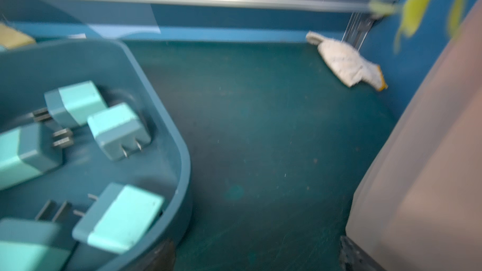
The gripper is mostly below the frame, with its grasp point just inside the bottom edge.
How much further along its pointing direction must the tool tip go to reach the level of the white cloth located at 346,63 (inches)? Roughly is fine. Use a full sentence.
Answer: Along the gripper's pointing direction, the white cloth located at 346,63 lies ahead of the fingertips by 12 in.
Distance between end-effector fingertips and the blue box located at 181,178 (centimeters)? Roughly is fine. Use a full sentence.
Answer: The blue box located at 181,178 sits 7 cm from the gripper's fingertips.
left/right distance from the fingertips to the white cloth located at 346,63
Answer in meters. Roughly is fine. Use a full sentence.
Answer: In the left-right direction, the white cloth located at 346,63 is displaced from the claw by 0.17 m right.
